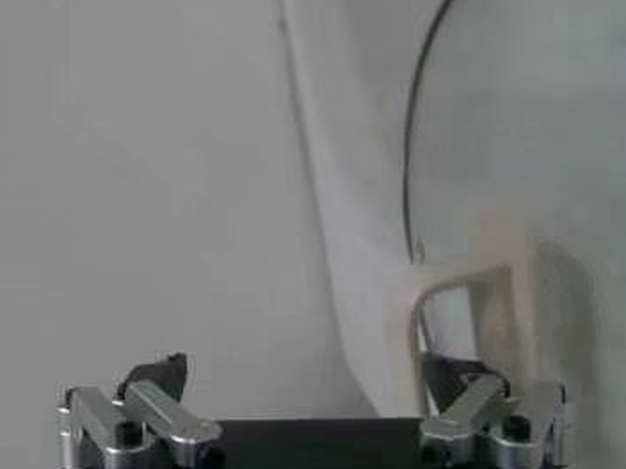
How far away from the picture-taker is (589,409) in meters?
0.23

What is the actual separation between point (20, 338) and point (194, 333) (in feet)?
0.56

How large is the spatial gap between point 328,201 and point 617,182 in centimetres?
36.9

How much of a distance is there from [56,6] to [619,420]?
510mm

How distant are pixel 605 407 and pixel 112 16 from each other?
47.9cm

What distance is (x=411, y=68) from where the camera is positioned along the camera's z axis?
0.998 ft

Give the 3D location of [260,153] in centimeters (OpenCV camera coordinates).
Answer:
(-5.2, -7.9, 56.9)

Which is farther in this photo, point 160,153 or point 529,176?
point 160,153

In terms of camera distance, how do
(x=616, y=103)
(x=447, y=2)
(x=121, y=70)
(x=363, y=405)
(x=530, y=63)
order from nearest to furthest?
(x=616, y=103) < (x=530, y=63) < (x=447, y=2) < (x=121, y=70) < (x=363, y=405)

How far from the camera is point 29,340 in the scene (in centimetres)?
56.5

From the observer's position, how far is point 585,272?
0.21m

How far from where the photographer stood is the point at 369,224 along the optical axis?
1.439ft

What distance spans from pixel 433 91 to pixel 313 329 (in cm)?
38.9

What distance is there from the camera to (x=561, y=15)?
19.1cm

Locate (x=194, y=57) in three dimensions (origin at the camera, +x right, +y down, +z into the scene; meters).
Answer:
(-0.110, -0.164, 0.532)

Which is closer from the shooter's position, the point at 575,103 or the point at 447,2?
the point at 575,103

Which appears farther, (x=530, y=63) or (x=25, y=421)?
(x=25, y=421)

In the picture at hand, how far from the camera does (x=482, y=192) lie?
0.27 m

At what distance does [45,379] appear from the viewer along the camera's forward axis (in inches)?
22.78

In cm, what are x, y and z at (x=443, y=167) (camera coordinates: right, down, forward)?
(6.5, -3.3, 29.7)

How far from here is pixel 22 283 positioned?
549 millimetres

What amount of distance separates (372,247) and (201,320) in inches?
9.39

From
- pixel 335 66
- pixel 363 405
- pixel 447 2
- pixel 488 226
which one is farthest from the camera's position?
pixel 363 405
